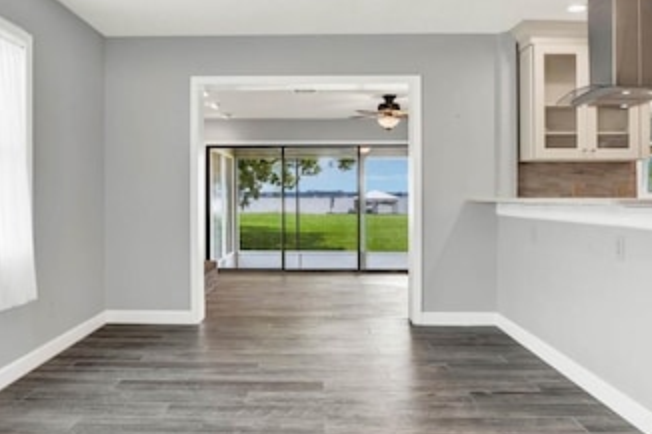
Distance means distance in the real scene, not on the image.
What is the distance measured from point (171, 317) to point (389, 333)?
1.93 m

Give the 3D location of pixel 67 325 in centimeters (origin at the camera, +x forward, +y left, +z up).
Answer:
(466, 196, -82)

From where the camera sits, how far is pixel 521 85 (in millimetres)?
5509

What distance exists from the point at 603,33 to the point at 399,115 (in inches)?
137

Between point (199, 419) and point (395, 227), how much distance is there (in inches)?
291

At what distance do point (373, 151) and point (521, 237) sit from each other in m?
5.53

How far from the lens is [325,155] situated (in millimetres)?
10233

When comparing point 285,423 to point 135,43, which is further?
point 135,43

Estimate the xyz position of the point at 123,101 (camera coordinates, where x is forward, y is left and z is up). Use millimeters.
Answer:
(5520, 1815, 1033)

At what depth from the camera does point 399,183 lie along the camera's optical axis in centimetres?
1041

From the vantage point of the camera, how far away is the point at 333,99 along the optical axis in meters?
8.42

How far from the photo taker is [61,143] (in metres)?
4.57

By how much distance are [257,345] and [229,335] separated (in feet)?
1.46

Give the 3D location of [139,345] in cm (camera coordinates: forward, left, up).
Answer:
(474, 143, -98)

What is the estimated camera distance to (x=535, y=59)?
5339 mm

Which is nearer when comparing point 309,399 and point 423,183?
point 309,399

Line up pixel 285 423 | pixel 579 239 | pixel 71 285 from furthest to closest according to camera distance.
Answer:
pixel 71 285 → pixel 579 239 → pixel 285 423

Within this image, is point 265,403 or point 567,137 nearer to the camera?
point 265,403

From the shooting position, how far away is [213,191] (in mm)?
9946

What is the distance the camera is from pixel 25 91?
12.6 feet

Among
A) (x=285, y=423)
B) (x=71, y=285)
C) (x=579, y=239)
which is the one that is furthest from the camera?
(x=71, y=285)

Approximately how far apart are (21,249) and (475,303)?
3708mm

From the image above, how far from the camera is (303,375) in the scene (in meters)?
3.99
